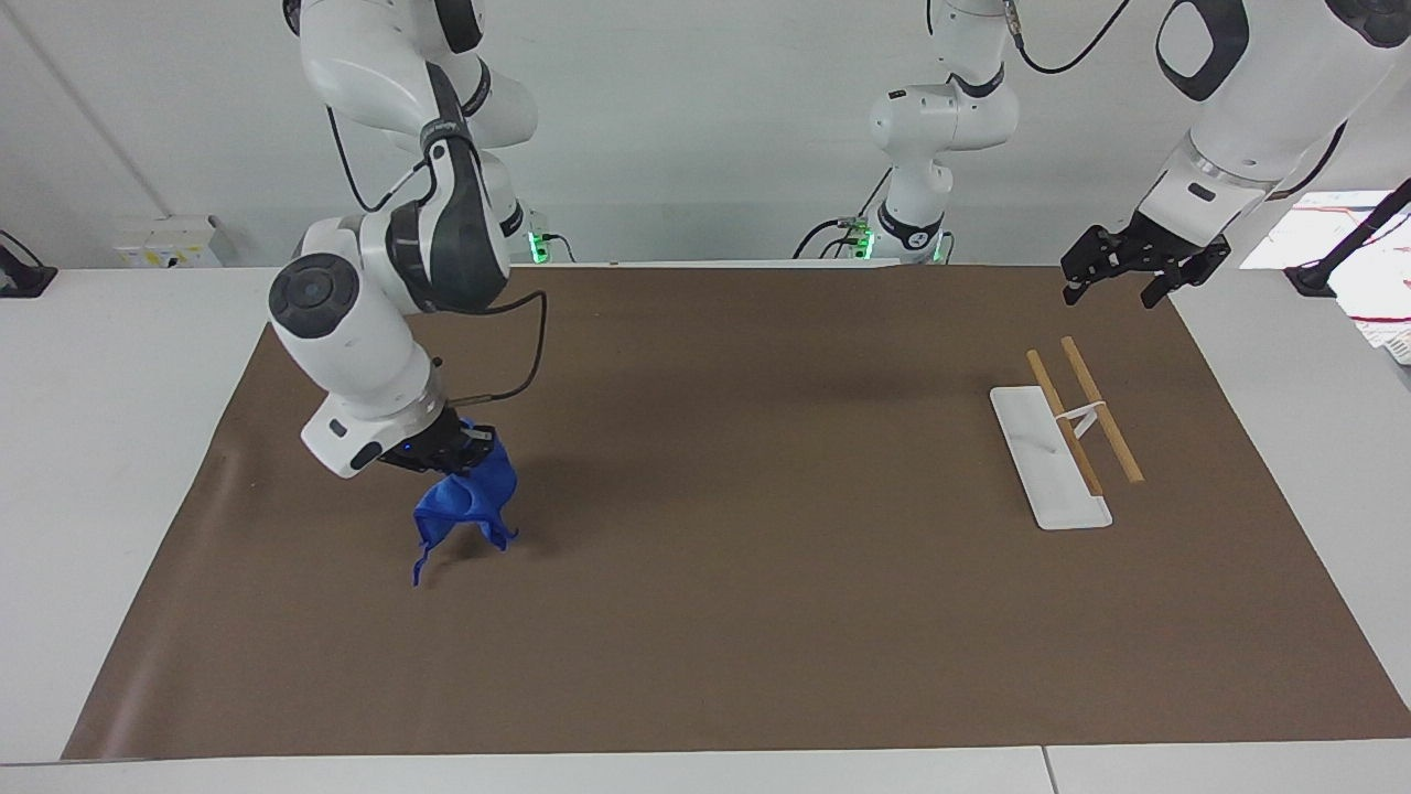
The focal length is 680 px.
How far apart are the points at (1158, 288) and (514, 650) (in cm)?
86.2
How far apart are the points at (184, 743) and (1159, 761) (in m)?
1.12
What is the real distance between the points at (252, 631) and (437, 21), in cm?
77.5
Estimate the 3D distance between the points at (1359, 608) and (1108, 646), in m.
0.36
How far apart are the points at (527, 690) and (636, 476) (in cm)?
31.6
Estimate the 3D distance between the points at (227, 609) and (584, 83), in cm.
129.3
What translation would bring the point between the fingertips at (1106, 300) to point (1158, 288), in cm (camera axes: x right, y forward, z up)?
4.4, -2.2, 1.0
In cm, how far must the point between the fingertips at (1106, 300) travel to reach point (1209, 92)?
25.4
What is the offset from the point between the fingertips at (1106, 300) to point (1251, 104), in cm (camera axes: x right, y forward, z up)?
-2.8, -24.0, 11.9
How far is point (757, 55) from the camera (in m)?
1.56
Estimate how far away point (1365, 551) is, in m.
0.95
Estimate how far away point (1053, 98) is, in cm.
168.7
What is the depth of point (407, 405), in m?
0.61
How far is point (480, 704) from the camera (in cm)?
80.7
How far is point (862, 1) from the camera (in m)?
1.48
